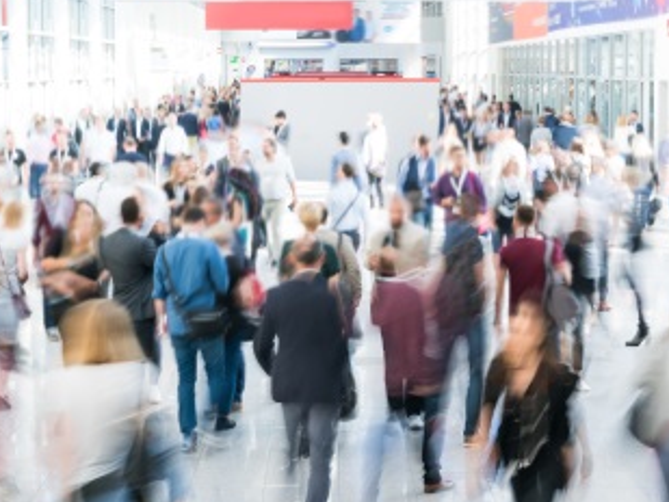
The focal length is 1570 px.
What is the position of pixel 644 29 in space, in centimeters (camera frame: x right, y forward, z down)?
(612, 3092, -439)

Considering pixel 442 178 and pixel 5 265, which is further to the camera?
pixel 442 178

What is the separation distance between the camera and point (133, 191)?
13.1 m

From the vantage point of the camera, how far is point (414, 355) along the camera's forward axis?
29.5 ft

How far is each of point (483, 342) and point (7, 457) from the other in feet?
10.4

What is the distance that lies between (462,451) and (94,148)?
14436 millimetres

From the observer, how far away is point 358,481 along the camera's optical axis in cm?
979

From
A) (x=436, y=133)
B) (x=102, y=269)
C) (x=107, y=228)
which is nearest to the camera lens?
(x=102, y=269)

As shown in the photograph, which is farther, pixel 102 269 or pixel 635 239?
pixel 635 239

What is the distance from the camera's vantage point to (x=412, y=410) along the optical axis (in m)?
10.3

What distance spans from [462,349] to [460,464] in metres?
2.85

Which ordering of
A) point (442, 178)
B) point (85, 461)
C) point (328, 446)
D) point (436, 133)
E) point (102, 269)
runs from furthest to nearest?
point (436, 133)
point (442, 178)
point (102, 269)
point (328, 446)
point (85, 461)

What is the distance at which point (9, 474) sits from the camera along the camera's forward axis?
966 centimetres

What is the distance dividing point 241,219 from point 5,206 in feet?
8.00

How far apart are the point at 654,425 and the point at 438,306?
8.34 feet

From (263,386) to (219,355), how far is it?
7.82ft

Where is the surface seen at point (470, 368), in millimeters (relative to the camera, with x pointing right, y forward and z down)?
(899, 10345, 778)

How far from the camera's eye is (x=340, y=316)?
26.3 feet

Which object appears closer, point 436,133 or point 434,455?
point 434,455

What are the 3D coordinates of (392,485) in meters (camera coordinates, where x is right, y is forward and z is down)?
(0.36, 9.67, 1.45)

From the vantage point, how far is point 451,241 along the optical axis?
11.0 metres

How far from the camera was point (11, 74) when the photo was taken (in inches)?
1384

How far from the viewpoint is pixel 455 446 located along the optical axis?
10.8m
